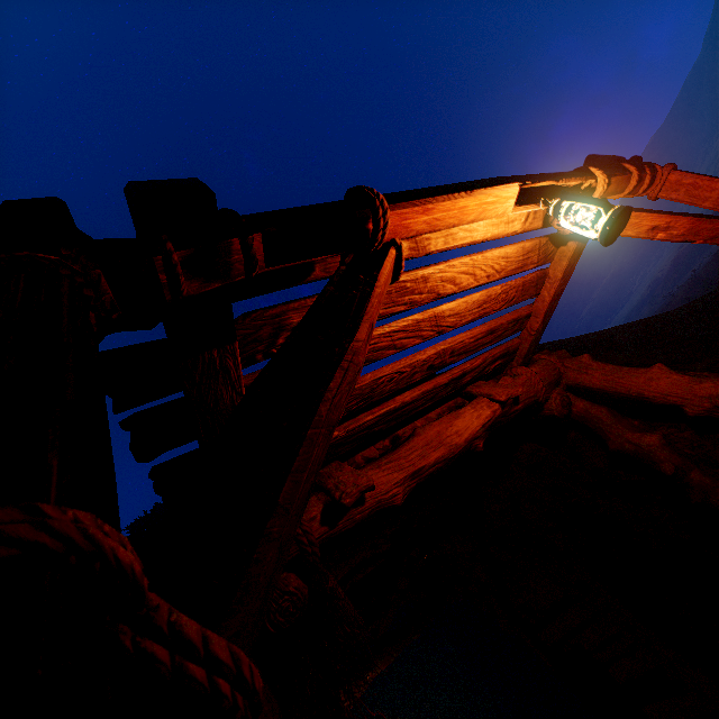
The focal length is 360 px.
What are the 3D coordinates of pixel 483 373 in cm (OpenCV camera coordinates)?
(147, 17, 427)

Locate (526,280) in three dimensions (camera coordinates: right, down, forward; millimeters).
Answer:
(1715, -814, 3695)

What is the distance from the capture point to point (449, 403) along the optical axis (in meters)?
4.26

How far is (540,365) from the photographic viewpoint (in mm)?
4523

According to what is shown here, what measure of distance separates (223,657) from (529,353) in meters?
4.74

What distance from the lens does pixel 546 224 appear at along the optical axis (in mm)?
3314

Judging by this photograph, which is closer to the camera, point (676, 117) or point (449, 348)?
point (449, 348)

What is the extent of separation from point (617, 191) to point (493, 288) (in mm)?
1255

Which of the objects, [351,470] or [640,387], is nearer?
[351,470]

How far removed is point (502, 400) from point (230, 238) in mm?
3341

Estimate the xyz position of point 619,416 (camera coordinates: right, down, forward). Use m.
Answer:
(3.22, 0.70, 4.45)

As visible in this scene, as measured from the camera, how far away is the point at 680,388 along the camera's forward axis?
146 inches

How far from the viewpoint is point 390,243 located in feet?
5.88

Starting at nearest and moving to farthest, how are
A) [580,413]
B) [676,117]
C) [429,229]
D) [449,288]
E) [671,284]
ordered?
1. [429,229]
2. [449,288]
3. [580,413]
4. [671,284]
5. [676,117]

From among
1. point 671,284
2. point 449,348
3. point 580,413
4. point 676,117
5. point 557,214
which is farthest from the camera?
point 676,117

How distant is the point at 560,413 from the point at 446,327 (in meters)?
2.25

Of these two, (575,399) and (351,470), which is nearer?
(351,470)

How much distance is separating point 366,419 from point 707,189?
3.63 m

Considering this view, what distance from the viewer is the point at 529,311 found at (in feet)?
13.7

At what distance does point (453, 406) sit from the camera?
421 cm

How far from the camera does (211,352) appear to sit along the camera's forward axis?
172cm

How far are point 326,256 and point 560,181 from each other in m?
1.89

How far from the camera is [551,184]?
2.39m
